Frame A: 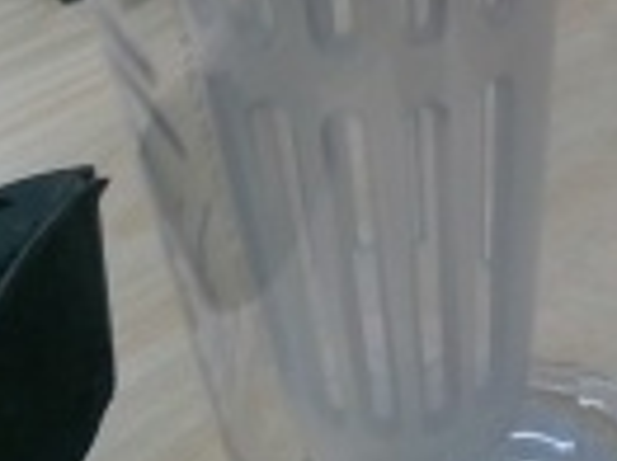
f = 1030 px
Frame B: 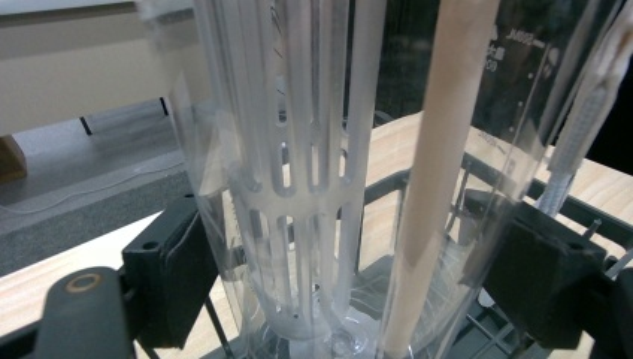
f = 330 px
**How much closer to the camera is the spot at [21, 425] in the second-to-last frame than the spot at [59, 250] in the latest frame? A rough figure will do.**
40 in

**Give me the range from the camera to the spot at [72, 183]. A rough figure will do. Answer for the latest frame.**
about 55 in

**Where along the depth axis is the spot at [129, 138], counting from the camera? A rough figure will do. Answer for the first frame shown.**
about 10 in

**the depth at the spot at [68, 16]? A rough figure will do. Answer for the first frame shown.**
about 12 in

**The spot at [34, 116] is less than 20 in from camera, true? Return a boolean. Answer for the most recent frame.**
false

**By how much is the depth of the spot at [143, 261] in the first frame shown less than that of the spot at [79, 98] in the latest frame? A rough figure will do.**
37 in

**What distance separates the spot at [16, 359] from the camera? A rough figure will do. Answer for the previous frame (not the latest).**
about 3 in

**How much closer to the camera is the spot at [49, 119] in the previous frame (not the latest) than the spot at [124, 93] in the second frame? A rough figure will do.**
38 in

